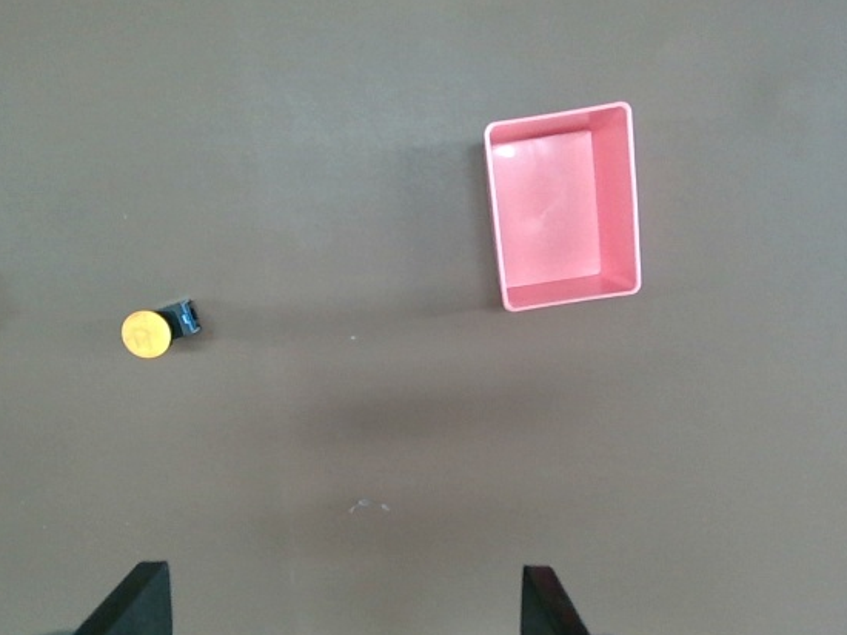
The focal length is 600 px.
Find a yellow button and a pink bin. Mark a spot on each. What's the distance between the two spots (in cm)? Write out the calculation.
Yellow button: pixel (147, 336), depth ≈ 47.9 cm
Pink bin: pixel (561, 168), depth ≈ 51.5 cm
Offset in the image plane ≈ 37.4 cm
Depth offset = 51.5 − 47.9 = 3.6 cm
Total distance = √(offset in the image plane² + depth offset²) = √(37.4² + 3.6²) = 37.6 cm
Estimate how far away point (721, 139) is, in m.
0.507
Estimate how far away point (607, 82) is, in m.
0.497
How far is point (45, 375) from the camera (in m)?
0.569
